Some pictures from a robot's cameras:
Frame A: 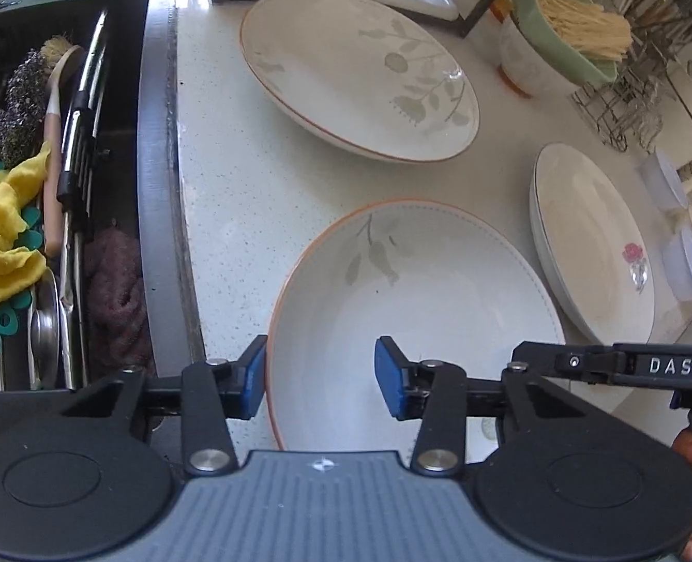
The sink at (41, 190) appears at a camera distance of 8.6 in.
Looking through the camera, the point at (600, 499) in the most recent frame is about 1.8 in away.
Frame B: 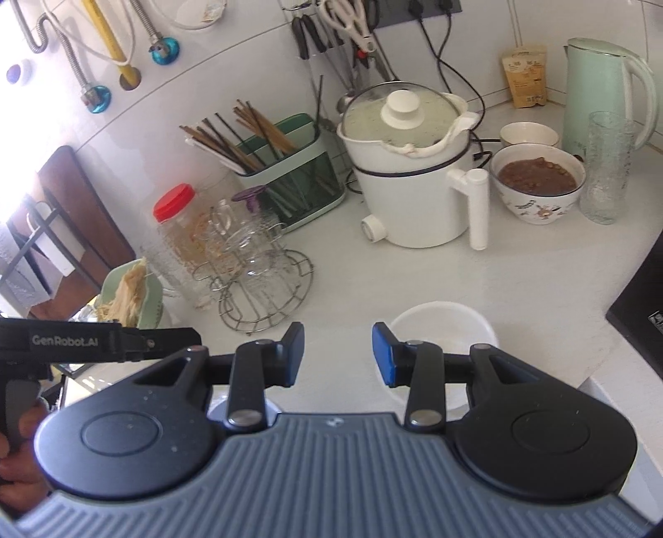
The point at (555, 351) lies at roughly 10.2 in from the camera.
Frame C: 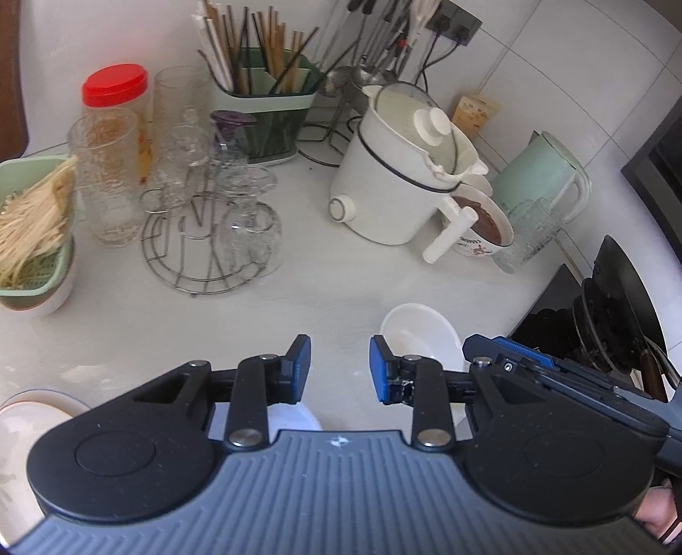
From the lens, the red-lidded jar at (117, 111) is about 10.5 in away.
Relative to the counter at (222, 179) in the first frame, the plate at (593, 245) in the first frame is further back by 4.6 in.
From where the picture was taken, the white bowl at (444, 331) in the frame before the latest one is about 12.4 in away.
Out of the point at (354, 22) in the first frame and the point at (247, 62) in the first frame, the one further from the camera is the point at (354, 22) in the first frame.
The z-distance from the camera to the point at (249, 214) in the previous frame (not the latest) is 18.6 in.
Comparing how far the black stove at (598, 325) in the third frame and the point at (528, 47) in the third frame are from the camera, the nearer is the black stove at (598, 325) in the third frame.
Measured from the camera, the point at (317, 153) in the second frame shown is 20.0 in away.
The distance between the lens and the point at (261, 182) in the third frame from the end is 8.3 in.
